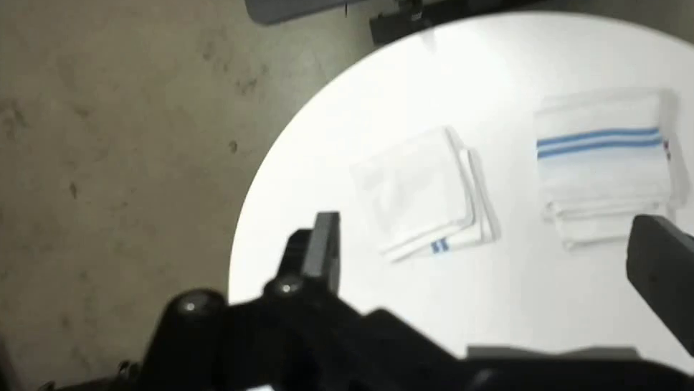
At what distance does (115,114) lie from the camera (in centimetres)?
180.5

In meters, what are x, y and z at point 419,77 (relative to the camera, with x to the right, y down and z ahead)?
(0.106, -0.172, 0.752)

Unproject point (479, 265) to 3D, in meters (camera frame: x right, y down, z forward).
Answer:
(0.200, 0.106, 0.785)

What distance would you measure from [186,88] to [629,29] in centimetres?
138.0

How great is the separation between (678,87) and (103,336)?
1.979m

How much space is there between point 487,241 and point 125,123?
142.9 cm

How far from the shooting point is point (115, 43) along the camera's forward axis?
1.764m

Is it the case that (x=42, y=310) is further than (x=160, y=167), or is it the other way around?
(x=42, y=310)

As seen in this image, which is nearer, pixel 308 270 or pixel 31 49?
pixel 308 270

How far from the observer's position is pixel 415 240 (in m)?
0.790

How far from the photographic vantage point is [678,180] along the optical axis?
675 mm

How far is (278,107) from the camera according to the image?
1631 millimetres

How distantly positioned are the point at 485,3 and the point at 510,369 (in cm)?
75.1

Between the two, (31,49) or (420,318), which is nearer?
(420,318)

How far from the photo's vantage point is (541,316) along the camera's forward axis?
773 millimetres

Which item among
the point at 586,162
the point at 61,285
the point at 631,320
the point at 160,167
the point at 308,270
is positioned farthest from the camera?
the point at 61,285

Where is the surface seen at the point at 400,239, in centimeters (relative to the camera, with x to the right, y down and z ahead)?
(8.2, 6.6, 79.6)

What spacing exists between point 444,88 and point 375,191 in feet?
0.604

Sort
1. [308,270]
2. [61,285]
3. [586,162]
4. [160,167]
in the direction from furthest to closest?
1. [61,285]
2. [160,167]
3. [586,162]
4. [308,270]

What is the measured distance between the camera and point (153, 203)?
182.1cm

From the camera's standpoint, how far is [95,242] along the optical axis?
1.920 meters

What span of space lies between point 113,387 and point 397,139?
1.608 m

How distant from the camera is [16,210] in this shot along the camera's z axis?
1.996 metres
